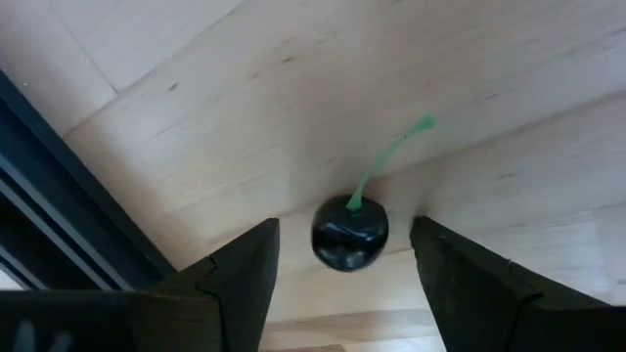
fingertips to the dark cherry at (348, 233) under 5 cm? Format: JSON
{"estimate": true}
